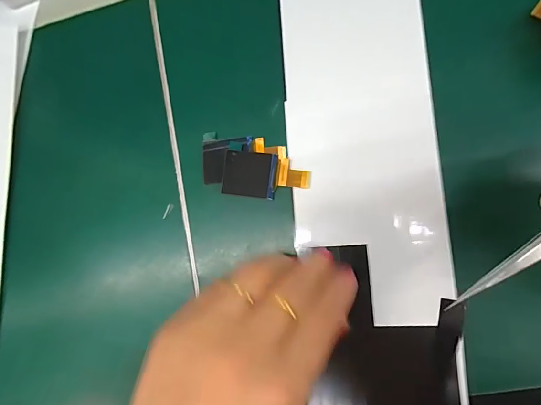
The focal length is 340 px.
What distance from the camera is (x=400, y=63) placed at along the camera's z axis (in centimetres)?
20.7

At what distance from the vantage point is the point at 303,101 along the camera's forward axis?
21.3 cm

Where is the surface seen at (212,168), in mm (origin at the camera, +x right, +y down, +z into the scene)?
(-36, -21, 214)

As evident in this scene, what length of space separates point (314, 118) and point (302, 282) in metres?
0.103

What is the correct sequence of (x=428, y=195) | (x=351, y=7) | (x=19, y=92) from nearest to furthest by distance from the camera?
(x=428, y=195)
(x=351, y=7)
(x=19, y=92)

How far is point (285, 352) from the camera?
13.4 centimetres

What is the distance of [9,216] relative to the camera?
0.766 ft

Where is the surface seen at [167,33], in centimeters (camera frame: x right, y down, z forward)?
(-7.0, -11.5, 23.5)

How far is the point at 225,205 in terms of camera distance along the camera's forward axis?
209 millimetres

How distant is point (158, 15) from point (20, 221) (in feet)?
0.561

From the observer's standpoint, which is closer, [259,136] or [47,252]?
[259,136]

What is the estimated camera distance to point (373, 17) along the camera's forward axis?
0.213 meters

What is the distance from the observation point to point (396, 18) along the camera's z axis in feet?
0.689

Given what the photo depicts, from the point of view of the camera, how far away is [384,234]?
0.197m

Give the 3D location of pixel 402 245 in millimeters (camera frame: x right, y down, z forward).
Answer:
(74, 24, 194)

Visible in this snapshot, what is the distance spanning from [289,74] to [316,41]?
28mm

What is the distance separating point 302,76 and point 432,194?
0.344ft

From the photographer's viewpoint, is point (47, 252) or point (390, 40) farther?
point (47, 252)

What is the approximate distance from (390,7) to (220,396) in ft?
0.748

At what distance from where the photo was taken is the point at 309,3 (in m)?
0.217

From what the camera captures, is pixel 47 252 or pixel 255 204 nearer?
pixel 255 204

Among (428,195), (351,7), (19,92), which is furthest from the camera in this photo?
(19,92)

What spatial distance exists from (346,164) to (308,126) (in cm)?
3.3
